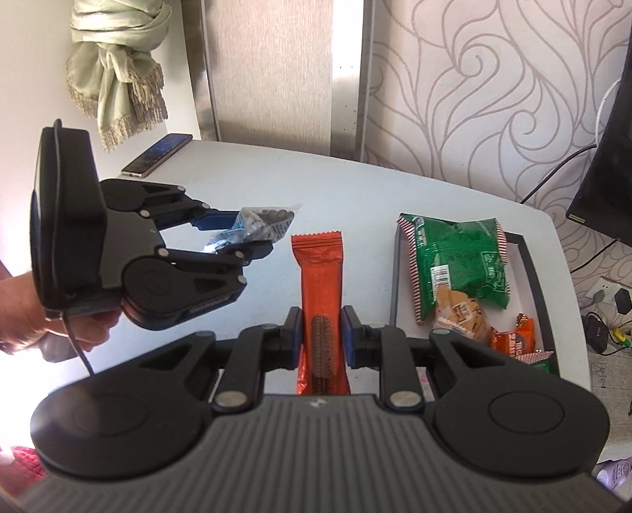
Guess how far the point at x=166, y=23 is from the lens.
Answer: Approximately 36cm.
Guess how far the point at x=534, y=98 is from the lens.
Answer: Approximately 35cm.
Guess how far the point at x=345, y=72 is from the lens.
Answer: Approximately 41cm.
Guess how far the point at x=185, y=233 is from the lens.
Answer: Approximately 35cm.
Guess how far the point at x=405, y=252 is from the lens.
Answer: Approximately 32cm.
